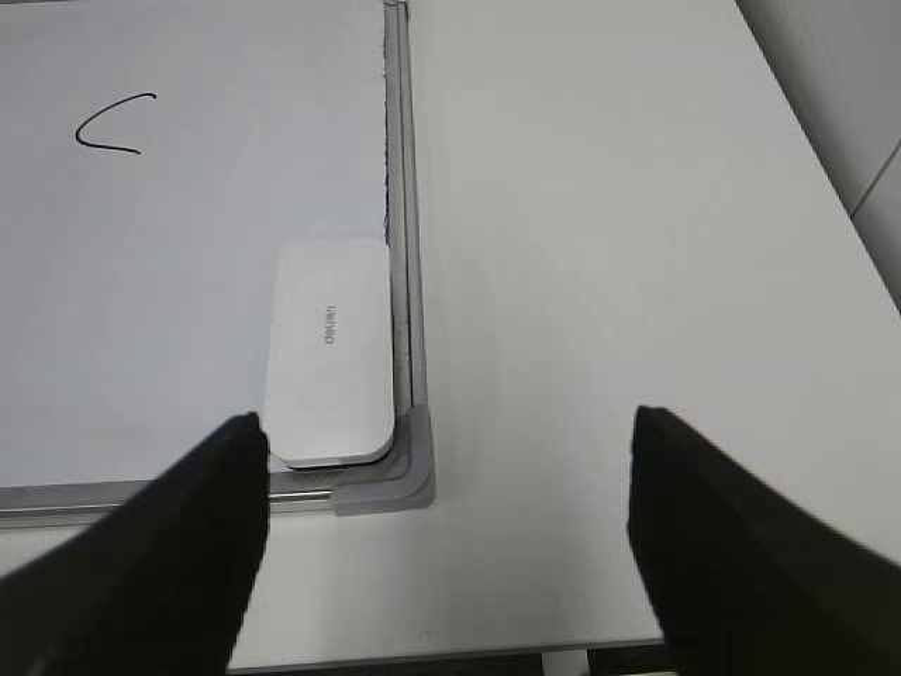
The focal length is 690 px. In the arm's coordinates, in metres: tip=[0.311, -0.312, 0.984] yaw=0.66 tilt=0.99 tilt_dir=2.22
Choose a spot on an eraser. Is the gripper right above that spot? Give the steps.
Eraser: pixel (330, 351)
Where the gripper would land: (434, 633)
Offset right in the picture ~ -0.052 m
Offset up in the picture ~ 0.129 m
Picture right, in the arm's axes = (cos(yaw), sin(yaw)) = (cos(0.66), sin(0.66)) = (0.790, 0.613)
Picture up, in the arm's axes = (-sin(yaw), cos(yaw)) = (-0.613, 0.790)
Move = offset right * picture right + offset up * picture up = -0.052 * (0.790, 0.613) + 0.129 * (-0.613, 0.790) = (-0.120, 0.070) m
New position = tip + move = (0.311, -0.312) + (-0.120, 0.070) = (0.191, -0.242) m
Distance to move = sqrt((-0.120)**2 + 0.070**2) = 0.139 m
Lined up (within 0.02 m)? 0.139 >= 0.02, so no
